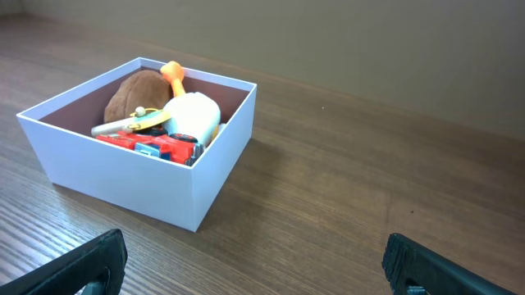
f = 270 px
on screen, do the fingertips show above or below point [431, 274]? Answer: above
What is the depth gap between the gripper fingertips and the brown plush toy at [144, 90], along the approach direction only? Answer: approximately 25.6 centimeters
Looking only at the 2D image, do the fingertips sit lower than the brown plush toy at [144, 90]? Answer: yes
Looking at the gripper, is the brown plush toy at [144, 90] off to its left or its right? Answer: left
